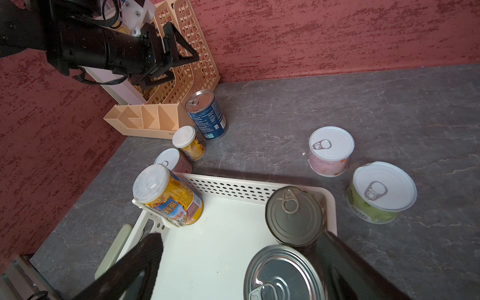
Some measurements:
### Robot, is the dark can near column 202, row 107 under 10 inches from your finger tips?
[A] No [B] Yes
[A]

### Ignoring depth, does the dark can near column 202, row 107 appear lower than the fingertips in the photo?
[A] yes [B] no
[B]

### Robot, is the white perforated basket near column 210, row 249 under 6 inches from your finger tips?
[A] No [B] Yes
[A]

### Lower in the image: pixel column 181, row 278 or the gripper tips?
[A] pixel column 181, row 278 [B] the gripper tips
[A]

